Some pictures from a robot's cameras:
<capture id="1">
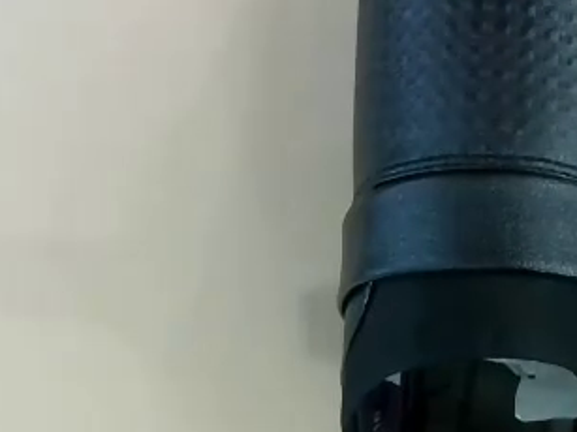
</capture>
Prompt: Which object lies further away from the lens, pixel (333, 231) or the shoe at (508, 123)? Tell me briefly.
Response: That would be pixel (333, 231).

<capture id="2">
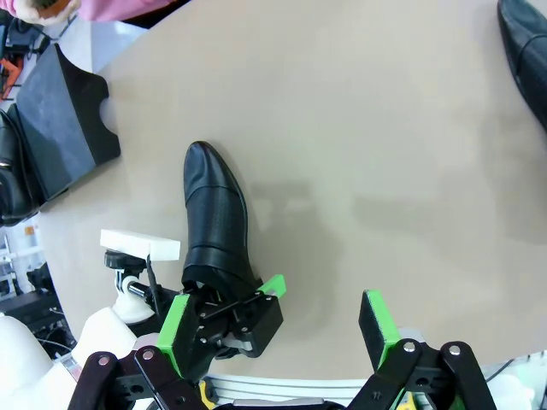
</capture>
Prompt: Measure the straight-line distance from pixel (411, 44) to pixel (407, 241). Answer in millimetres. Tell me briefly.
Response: About 221 millimetres apart.

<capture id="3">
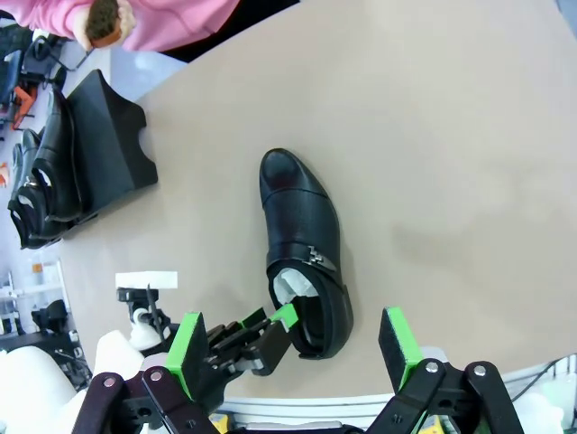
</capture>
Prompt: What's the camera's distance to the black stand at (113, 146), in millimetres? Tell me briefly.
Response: That's 508 millimetres.

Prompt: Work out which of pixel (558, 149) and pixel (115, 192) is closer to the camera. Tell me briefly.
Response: Pixel (558, 149) is closer to the camera.

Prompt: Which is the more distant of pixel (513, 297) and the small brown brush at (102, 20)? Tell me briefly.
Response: The small brown brush at (102, 20) is more distant.

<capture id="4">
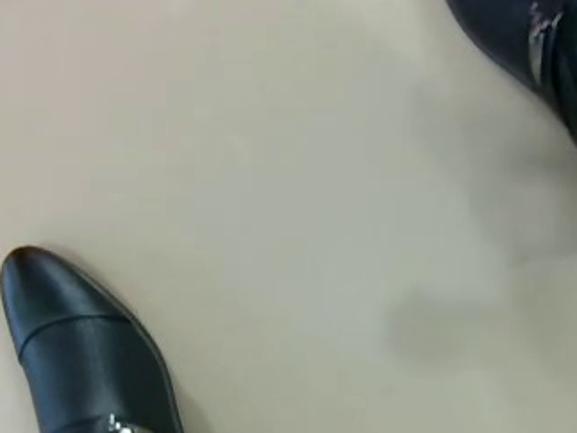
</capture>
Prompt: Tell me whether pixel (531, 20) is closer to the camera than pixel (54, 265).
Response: Yes.

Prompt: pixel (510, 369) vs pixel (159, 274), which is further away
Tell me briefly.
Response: Pixel (159, 274) lies farther out.

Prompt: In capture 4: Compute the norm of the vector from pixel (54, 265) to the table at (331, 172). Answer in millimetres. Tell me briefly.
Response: I'd say 200 millimetres.

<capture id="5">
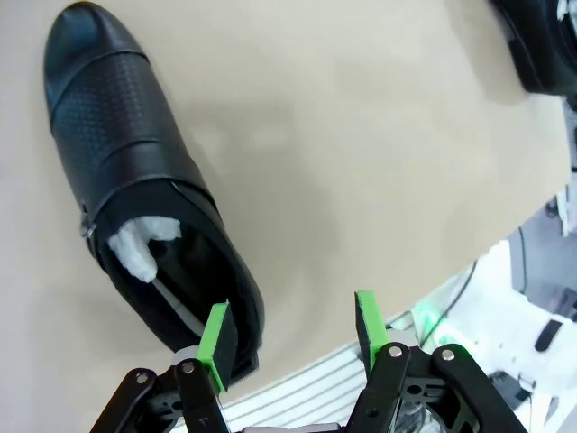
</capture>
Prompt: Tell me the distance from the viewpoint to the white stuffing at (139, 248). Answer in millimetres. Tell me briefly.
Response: The camera is 167 millimetres from the white stuffing at (139, 248).

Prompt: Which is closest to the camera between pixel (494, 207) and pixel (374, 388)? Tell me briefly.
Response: Pixel (374, 388) is nearer the lens.

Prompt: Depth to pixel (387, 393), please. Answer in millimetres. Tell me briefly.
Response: Somewhere near 85 millimetres.

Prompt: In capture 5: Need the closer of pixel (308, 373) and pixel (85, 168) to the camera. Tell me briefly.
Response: Pixel (85, 168) is the nearer one.

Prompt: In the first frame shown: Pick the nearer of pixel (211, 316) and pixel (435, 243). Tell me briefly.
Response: That would be pixel (435, 243).

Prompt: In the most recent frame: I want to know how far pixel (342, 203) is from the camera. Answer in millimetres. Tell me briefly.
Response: 272 millimetres or so.

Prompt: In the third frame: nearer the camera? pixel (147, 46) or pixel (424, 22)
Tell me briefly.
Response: Looks like pixel (424, 22).

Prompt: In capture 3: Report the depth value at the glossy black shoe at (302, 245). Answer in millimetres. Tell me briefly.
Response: Somewhere near 373 millimetres.

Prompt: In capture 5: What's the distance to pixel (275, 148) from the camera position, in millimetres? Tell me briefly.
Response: It's 247 millimetres away.

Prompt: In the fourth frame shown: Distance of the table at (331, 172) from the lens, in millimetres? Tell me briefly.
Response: Its depth is about 416 millimetres.

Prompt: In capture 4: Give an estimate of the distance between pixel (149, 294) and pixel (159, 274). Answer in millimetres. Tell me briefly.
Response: Just about 16 millimetres.

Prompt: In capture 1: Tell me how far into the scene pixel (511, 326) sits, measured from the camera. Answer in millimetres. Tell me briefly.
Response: I'd estimate 131 millimetres.

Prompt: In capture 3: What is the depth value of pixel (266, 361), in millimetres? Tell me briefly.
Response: The camera is 268 millimetres from pixel (266, 361).

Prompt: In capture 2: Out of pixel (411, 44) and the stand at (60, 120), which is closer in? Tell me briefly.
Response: Pixel (411, 44), by the look of it.

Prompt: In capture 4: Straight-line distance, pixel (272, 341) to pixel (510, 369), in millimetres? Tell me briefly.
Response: Around 154 millimetres.

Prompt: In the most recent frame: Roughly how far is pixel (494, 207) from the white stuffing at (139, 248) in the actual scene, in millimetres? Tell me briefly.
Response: It comes to 359 millimetres.

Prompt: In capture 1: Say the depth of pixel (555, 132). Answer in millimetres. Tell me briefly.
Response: The camera is 139 millimetres from pixel (555, 132).

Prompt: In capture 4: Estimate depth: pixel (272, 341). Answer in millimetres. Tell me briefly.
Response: Maybe 418 millimetres.

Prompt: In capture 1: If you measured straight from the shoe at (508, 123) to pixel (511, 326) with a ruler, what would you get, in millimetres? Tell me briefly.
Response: Roughly 44 millimetres in a straight line.

